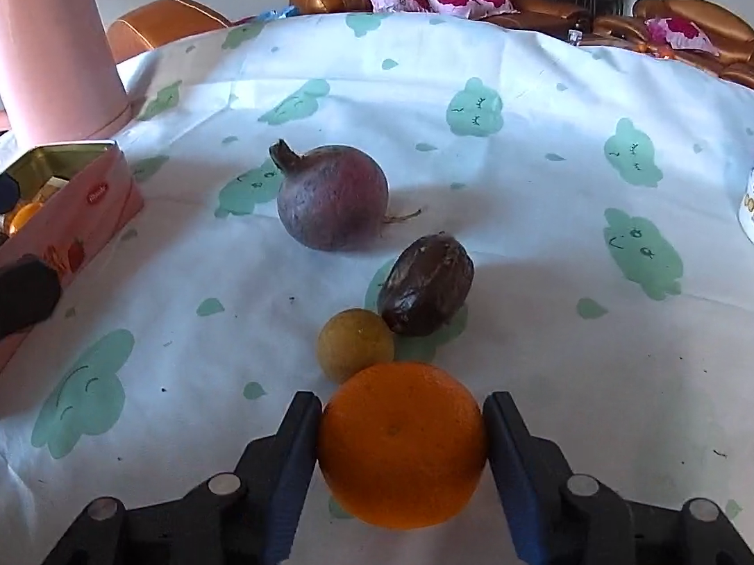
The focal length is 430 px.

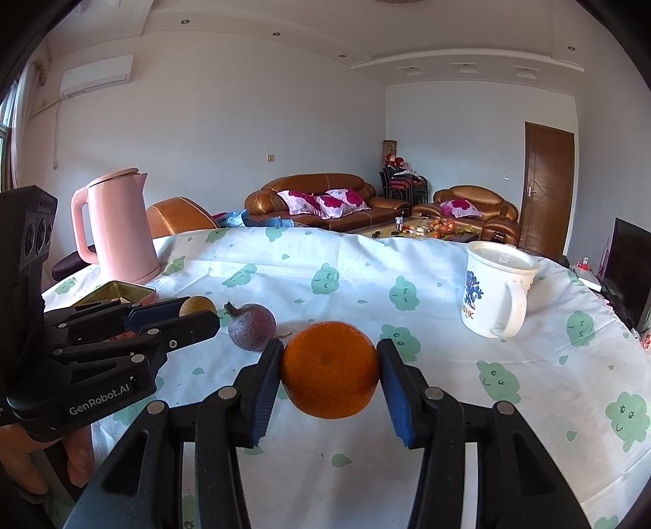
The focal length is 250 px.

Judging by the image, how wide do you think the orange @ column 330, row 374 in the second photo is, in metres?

0.043

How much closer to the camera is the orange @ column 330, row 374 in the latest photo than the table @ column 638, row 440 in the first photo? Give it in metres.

0.029

